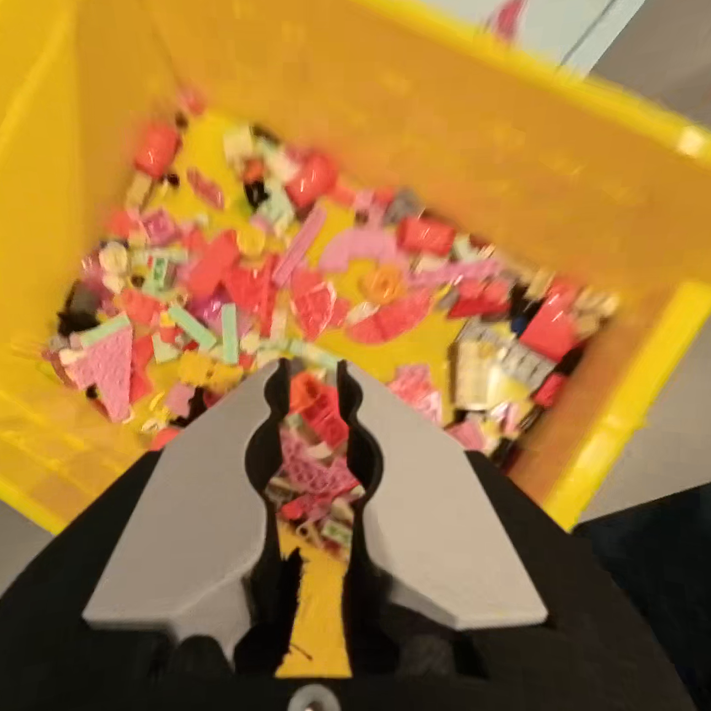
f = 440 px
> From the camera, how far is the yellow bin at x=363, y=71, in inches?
I'd estimate 7.4 in.
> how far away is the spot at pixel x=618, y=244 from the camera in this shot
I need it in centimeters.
Roughly 19.6 cm from the viewpoint.
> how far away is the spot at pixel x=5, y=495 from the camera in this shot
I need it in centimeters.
Depth: 14.3 cm.
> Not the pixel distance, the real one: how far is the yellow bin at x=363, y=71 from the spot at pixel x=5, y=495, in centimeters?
Around 20.7 cm, point to point.
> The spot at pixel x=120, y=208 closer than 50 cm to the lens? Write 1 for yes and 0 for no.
1
